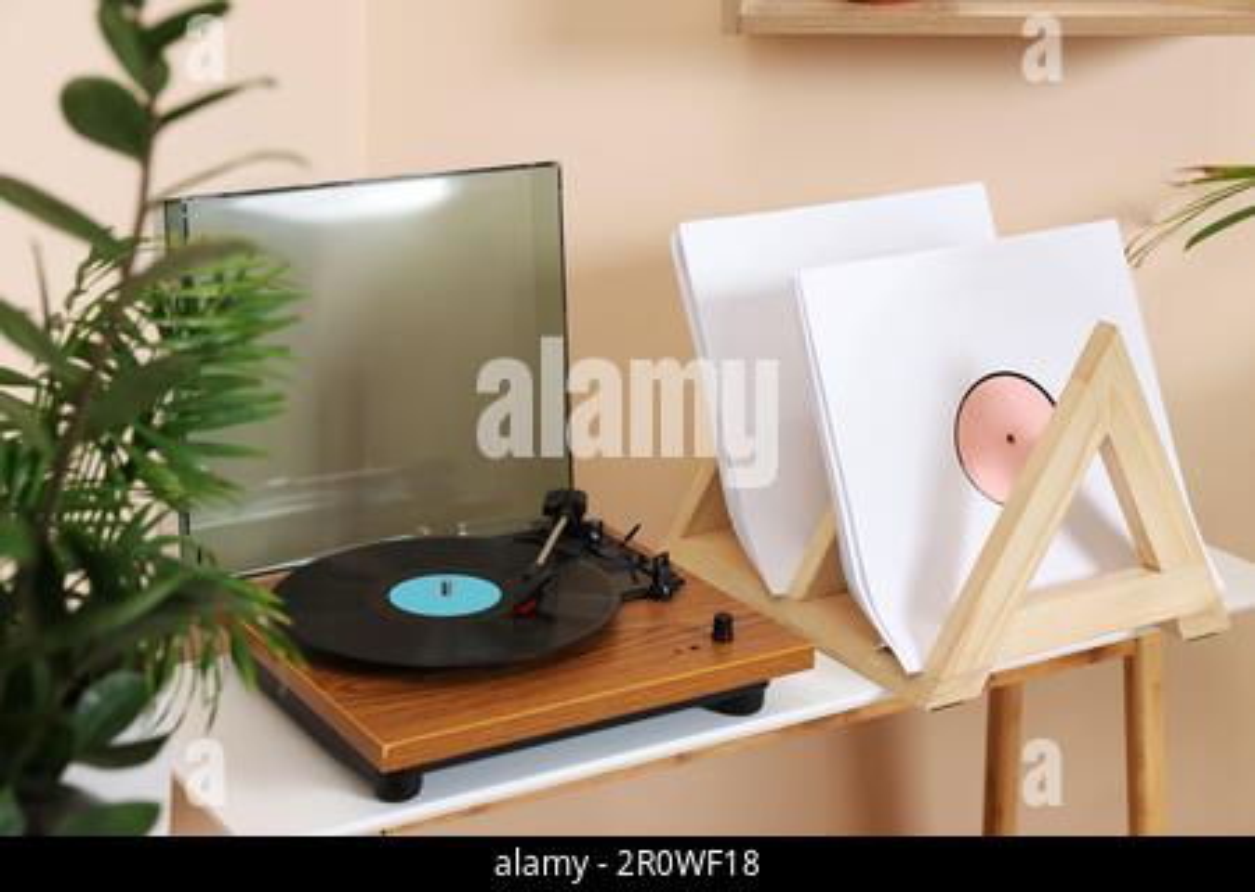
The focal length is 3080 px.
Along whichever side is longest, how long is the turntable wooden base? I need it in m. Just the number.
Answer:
0.41
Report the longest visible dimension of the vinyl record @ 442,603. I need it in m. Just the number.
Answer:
0.29
